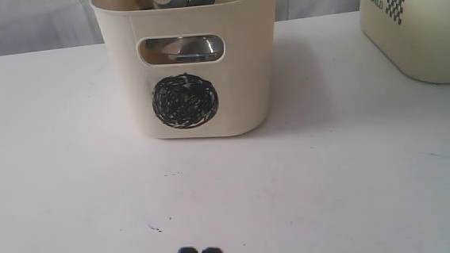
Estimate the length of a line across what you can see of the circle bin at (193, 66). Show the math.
Physical size ≈ 15.5 cm
Opposite edges: (115, 68), (271, 68)
Size in pixels = 271 - 115 = 156 px
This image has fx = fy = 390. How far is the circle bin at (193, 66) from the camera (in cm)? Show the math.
Distance from the camera = focal length · physical size / size in pixels = 390 · 15.5 / 156 = 38.8 cm
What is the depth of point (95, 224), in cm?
34.5
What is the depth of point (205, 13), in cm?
32.5
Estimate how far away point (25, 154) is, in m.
0.447
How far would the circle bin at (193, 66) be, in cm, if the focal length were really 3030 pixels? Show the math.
Distance from the camera = focal length · physical size / size in pixels = 3030 · 15.5 / 156 = 301.1 cm
